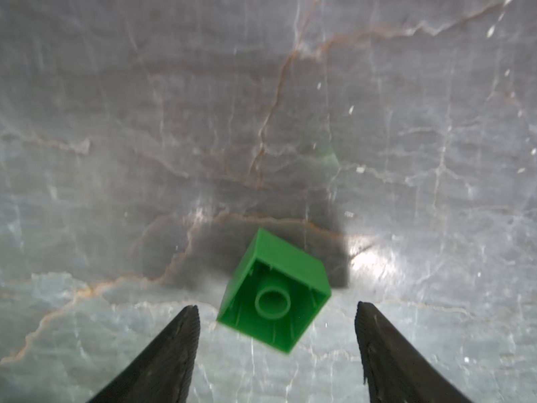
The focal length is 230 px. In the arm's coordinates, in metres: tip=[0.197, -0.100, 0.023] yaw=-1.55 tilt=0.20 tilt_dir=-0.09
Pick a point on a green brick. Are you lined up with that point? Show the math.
Green brick: pixel (273, 291)
Where the gripper would land: (277, 320)
Gap right in the image ~ -0.002 m
Gap up in the image ~ 0.015 m
Image right, in the arm's axes = (cos(yaw), sin(yaw)) = (cos(-1.55), sin(-1.55)) = (0.021, -1.000)
Image up, in the arm's axes = (-sin(yaw), cos(yaw)) = (1.000, 0.021)
Move = gap right * image right + gap up * image up = -0.002 * (0.021, -1.000) + 0.015 * (1.000, 0.021) = (0.015, 0.002) m
Target = tip + move = (0.197, -0.100) + (0.015, 0.002) = (0.212, -0.098) m
Distance to move = sqrt(0.015**2 + 0.002**2) = 0.015 m
Lined up (within 0.02 m)? 0.015 < 0.02, so yes
